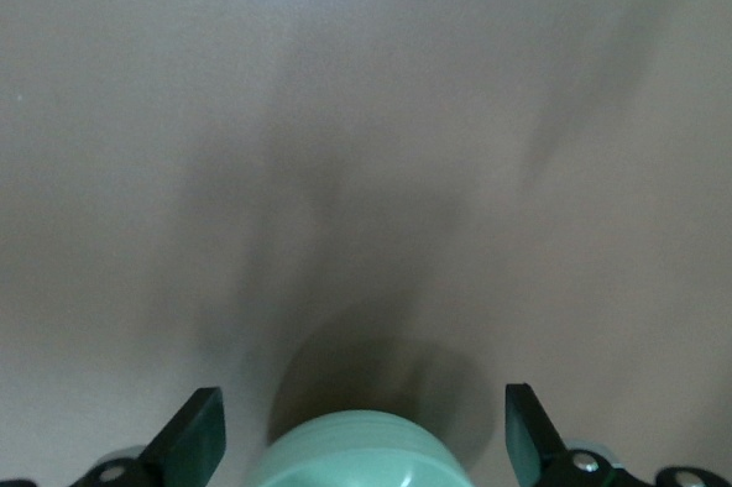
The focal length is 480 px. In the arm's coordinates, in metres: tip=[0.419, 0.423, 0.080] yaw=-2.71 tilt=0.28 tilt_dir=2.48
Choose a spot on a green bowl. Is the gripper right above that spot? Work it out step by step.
Green bowl: pixel (319, 480)
Where the gripper would land: (353, 278)
Offset right in the picture ≈ -0.024 m
Offset up in the picture ≈ -0.111 m
Picture right, in the arm's axes = (cos(yaw), sin(yaw)) = (cos(-2.71), sin(-2.71)) = (-0.908, -0.418)
Picture up, in the arm's axes = (-sin(yaw), cos(yaw)) = (0.418, -0.908)
Move = offset right * picture right + offset up * picture up = -0.024 * (-0.908, -0.418) + (-0.111) * (0.418, -0.908) = (-0.025, 0.111) m
New position = tip + move = (0.419, 0.423) + (-0.025, 0.111) = (0.394, 0.534) m
Length of the move = sqrt((-0.025)^2 + 0.111^2) = 0.114 m
Lined up (within 0.02 m)? 0.114 >= 0.02, so no
